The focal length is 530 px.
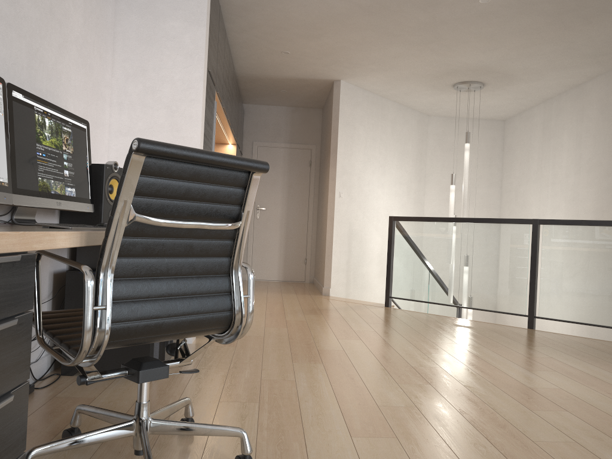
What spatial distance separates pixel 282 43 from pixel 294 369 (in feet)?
11.9

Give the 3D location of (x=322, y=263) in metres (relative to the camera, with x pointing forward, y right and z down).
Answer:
(7.01, 0.22, 0.45)

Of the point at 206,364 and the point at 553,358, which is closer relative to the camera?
the point at 206,364

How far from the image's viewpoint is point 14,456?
110cm

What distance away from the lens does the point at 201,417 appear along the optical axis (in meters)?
2.17

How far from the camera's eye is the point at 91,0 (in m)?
3.07

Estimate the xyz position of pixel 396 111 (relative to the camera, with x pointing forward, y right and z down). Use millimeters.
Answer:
(7601, 1299, -1693)

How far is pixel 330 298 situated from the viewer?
635cm

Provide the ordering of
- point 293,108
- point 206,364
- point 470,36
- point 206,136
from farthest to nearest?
point 293,108, point 470,36, point 206,136, point 206,364

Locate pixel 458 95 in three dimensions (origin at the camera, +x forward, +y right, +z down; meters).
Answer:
(7.08, 2.03, -1.79)

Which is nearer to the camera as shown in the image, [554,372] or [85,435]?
[85,435]

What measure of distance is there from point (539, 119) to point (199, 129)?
17.9 ft

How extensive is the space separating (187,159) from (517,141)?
293 inches

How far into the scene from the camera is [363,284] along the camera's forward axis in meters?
7.12

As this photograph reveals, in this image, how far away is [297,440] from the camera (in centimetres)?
198

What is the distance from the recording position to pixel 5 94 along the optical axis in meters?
1.95

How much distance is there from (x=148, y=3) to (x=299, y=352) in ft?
8.23

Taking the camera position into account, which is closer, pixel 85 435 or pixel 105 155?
pixel 85 435

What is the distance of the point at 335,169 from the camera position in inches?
260

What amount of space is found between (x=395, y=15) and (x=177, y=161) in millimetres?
3752

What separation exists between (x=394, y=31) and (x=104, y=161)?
298 cm

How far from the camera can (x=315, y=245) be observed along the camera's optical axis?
8.19 m

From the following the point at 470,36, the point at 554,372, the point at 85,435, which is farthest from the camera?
the point at 470,36
